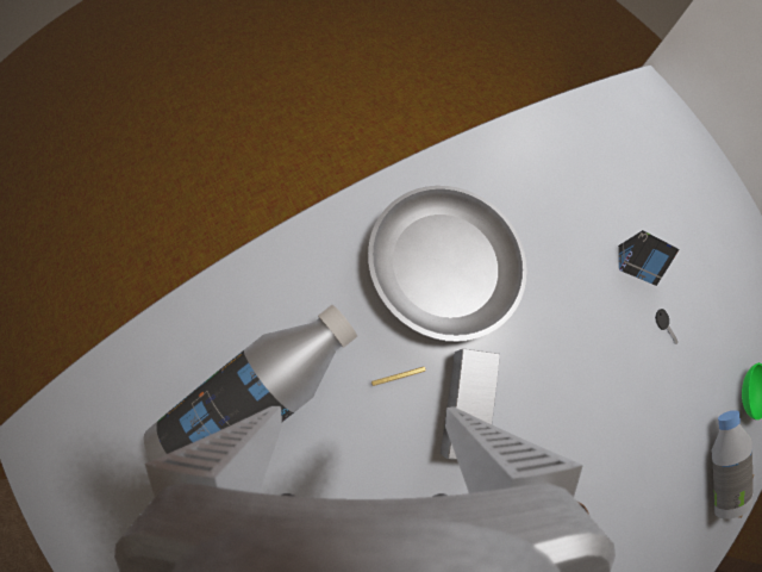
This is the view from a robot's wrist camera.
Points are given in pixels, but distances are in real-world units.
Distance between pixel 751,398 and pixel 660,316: 26.7 cm
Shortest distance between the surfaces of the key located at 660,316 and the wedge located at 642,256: 2.7 cm
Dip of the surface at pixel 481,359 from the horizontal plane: 0°
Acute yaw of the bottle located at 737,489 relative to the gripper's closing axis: 76°
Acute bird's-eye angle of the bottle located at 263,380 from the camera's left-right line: 41°
